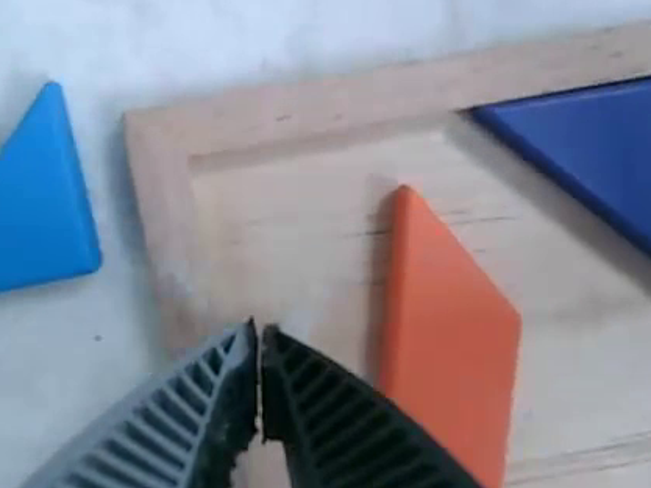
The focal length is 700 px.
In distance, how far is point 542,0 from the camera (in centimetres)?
13.7

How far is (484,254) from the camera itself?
143mm

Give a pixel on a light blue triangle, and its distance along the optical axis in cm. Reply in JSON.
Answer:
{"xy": [17, 215], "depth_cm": 12.1}

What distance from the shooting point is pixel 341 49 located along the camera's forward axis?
133mm

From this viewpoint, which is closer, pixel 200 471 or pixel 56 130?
pixel 200 471

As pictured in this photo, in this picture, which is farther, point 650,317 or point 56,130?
point 650,317

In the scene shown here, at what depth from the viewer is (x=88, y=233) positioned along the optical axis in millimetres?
125

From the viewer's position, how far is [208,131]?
0.129 metres

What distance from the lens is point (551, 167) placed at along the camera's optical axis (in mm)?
137

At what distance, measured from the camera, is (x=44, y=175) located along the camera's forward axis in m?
0.121

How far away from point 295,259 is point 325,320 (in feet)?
0.045

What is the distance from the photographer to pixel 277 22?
0.130 m

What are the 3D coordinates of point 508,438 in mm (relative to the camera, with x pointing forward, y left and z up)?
(148, -37, -40)

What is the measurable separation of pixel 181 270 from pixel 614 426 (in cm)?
9.6

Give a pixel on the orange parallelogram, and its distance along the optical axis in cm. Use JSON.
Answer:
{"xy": [448, 334], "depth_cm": 14.1}

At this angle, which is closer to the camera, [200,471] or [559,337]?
[200,471]

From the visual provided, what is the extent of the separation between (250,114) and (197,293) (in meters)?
0.036

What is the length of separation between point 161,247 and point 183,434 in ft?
0.154

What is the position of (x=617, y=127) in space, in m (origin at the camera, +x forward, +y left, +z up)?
(0.136, -0.055, 0.022)

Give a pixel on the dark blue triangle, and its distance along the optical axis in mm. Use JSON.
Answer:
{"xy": [642, 170], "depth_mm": 138}
